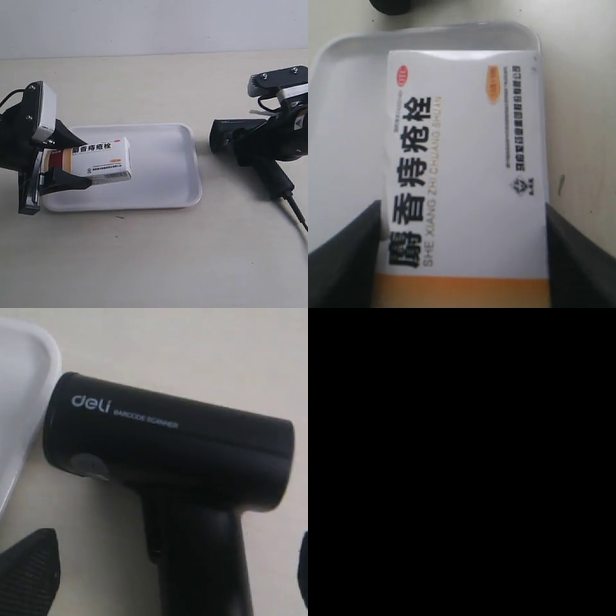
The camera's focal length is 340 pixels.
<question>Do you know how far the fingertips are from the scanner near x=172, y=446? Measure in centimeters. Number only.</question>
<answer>3.9</answer>
